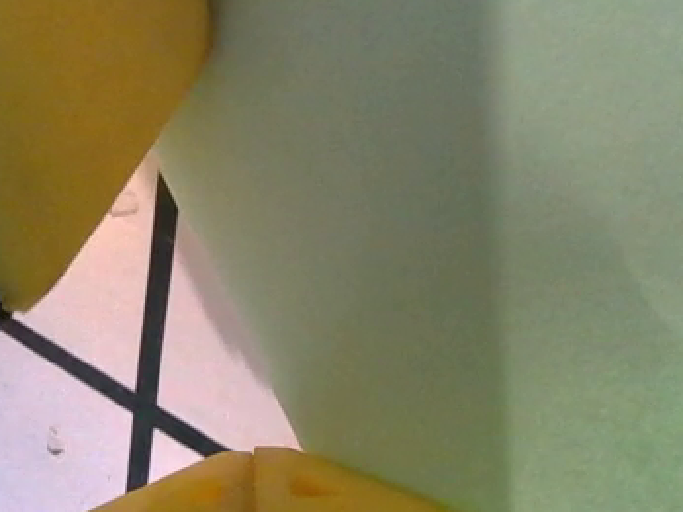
How far would I have to move to get from the spot at (67, 51) to the spot at (537, 497) in a straight line (millimeters)?
Answer:
65
I'd like to know which is nearer the camera: the spot at (4, 43) or the spot at (411, 235).
Answer:
spot at (4, 43)
Can you tell how far the spot at (449, 387) is from the camera (millimeters)?
Answer:
86
Checking: how far is the spot at (460, 264) from my camera right now (millimeters)?
Answer:
81
Looking at this photo, what's the depth of the spot at (537, 497) (millimeters)?
Answer:
85
